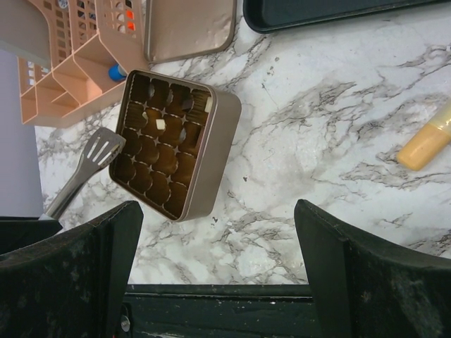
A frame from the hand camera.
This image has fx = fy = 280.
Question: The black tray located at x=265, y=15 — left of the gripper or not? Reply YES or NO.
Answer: NO

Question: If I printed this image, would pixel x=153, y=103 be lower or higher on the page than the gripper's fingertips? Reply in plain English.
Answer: Pixel x=153, y=103 is higher in the image.

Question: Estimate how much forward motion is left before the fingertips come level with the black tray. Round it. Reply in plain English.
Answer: Around 29 cm forward.

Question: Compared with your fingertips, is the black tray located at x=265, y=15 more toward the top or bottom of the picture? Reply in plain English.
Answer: The black tray located at x=265, y=15 is nearer the top of the picture than the fingertips.

